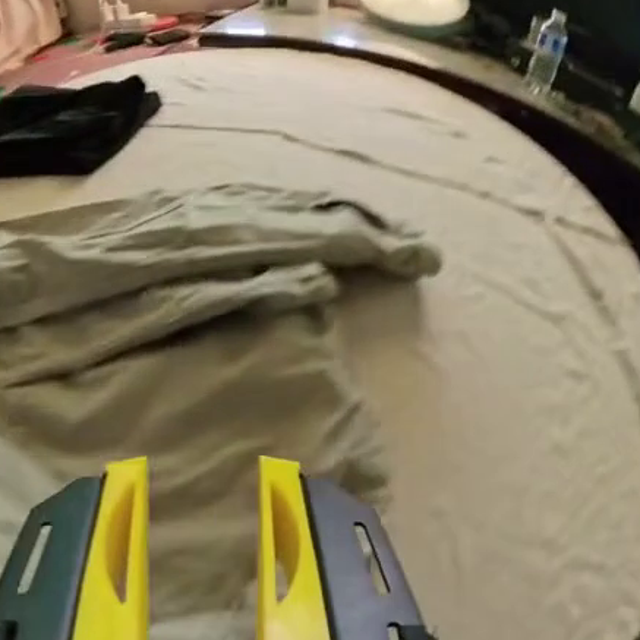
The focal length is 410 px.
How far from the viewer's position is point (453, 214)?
589 millimetres

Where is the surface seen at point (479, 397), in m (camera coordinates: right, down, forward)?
(0.159, 0.066, 0.397)

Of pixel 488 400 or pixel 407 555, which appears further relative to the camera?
pixel 488 400

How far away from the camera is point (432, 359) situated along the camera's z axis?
407 millimetres

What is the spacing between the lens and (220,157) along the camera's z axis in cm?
59.7

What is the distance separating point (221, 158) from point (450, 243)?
332 millimetres

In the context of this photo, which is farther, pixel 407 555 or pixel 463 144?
pixel 463 144

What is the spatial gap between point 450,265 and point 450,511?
29.7 cm

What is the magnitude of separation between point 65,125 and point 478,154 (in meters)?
0.69

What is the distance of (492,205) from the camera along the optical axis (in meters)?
0.63

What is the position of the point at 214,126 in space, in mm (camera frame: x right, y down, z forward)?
(-151, -329, 659)

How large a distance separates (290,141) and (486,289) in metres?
0.36

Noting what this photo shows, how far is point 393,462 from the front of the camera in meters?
0.33

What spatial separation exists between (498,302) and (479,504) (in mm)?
250

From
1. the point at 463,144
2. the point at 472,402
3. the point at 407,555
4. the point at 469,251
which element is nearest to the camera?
the point at 407,555

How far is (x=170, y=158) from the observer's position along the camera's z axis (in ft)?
1.92

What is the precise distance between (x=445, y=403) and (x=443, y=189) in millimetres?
373

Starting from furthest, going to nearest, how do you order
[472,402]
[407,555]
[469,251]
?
[469,251] → [472,402] → [407,555]

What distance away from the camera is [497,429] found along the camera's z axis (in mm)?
380

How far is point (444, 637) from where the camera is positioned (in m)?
0.25

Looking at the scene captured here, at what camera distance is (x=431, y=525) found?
0.997ft

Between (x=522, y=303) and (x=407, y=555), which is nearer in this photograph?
(x=407, y=555)

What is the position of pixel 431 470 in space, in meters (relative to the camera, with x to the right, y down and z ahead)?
(0.099, 0.119, 0.333)
